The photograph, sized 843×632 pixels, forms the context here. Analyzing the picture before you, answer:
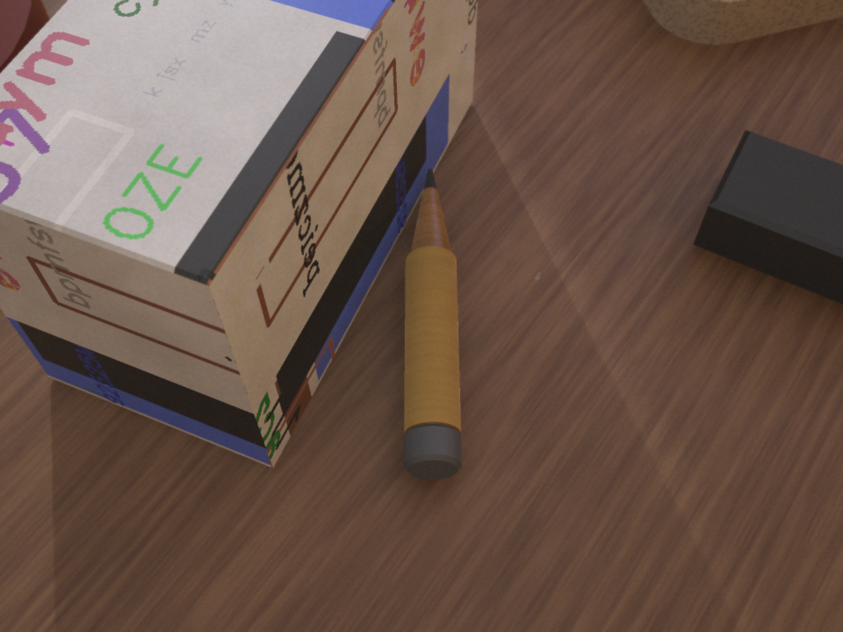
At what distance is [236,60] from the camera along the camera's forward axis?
184mm

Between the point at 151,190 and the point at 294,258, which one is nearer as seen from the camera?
the point at 151,190

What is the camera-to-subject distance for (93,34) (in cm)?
18.8

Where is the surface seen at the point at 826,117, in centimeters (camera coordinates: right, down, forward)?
(11.9, -5.8, 27.9)

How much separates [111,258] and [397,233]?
0.335 feet

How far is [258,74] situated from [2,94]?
48 millimetres

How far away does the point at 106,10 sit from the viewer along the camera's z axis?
0.192 m

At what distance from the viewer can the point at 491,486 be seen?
218 mm

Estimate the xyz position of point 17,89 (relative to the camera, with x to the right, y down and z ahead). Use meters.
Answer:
(-0.077, -0.043, 0.180)

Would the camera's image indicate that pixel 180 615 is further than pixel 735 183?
No

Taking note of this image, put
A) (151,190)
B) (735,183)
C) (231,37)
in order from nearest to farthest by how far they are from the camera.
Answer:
(151,190)
(231,37)
(735,183)

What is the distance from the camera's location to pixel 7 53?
261 millimetres

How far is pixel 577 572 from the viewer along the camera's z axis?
20.8cm

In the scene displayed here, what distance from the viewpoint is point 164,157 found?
0.560 feet

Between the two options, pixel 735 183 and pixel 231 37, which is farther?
pixel 735 183

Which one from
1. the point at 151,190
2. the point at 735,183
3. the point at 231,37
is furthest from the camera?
the point at 735,183

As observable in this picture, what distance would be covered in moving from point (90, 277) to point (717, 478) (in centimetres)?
14.4

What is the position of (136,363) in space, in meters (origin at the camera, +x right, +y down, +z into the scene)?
(-0.060, 0.010, 0.201)

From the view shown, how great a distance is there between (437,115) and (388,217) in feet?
0.108

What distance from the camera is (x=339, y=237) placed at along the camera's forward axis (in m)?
0.210

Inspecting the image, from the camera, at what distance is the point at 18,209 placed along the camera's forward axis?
6.48 inches

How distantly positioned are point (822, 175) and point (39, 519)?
0.680 ft

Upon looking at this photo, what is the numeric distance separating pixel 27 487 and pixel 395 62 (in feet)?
0.420
